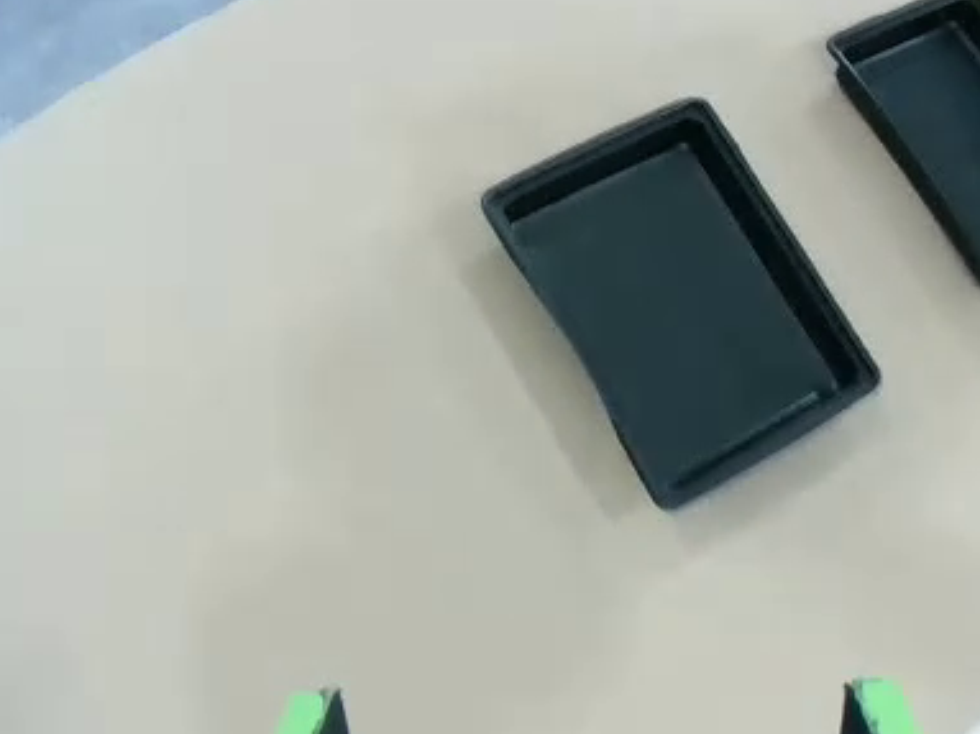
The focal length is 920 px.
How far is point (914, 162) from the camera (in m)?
0.503
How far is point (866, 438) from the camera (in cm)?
49.3
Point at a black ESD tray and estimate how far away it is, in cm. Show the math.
Position in the image: (651, 241)
Opposite edges: (592, 141), (774, 450)
Span in the image = sqrt((774 - 592)^2 + (450 - 141)^2) = 359 px
Physical span: about 18.7 cm
Depth = focal length * physical span / span in the image = 920 * 18.7 / 359 = 47.9 cm
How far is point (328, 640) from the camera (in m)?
0.437
